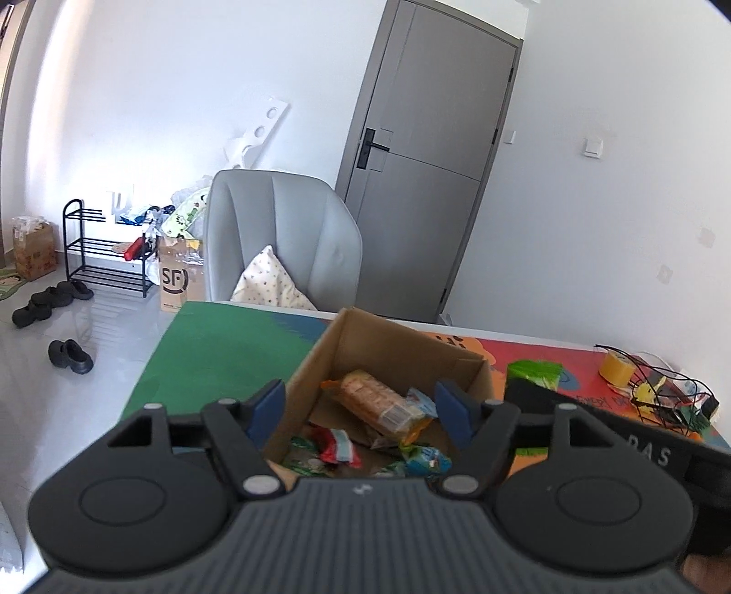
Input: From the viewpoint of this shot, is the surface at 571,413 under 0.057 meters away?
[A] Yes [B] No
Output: [B]
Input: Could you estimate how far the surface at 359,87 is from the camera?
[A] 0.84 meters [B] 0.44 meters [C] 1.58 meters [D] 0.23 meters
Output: [C]
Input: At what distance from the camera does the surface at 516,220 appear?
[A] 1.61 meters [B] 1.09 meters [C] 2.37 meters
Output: [A]
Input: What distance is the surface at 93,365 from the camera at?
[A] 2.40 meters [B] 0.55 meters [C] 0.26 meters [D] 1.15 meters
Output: [D]
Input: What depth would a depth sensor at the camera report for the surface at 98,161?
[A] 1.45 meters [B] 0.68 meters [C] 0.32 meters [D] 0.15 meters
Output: [A]
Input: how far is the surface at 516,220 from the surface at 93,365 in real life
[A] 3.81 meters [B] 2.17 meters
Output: [B]
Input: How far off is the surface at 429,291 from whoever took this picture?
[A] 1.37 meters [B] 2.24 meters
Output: [B]
